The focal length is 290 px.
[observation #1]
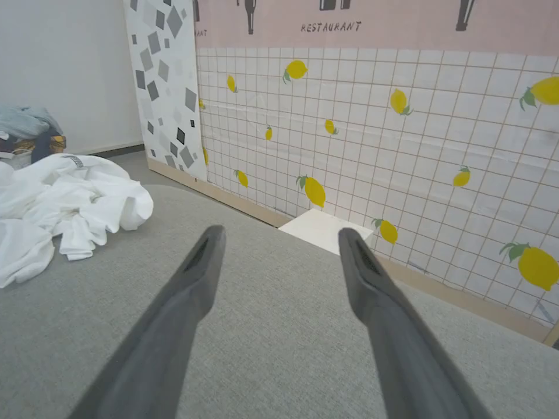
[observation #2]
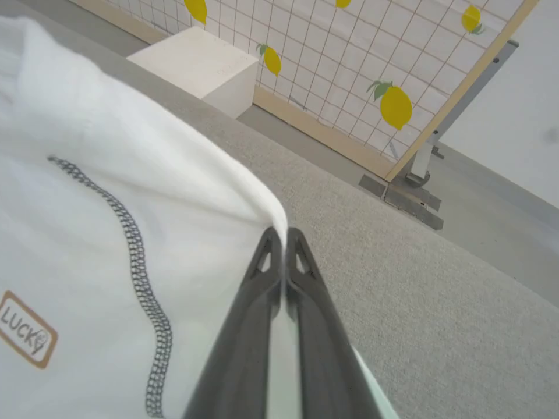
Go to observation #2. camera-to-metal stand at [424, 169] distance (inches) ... 30
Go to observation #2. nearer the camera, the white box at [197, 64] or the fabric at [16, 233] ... fabric
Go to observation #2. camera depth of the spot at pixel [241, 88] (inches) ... 30
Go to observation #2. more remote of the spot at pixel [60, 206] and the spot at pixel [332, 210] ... spot at pixel [332, 210]
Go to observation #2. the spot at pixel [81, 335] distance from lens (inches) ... 6
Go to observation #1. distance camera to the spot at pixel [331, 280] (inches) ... 12
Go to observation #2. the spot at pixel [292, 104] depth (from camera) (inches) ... 32
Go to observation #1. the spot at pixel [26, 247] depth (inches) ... 12
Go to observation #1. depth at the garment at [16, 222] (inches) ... 11
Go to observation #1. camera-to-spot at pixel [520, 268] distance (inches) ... 25
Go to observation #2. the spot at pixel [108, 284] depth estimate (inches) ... 6
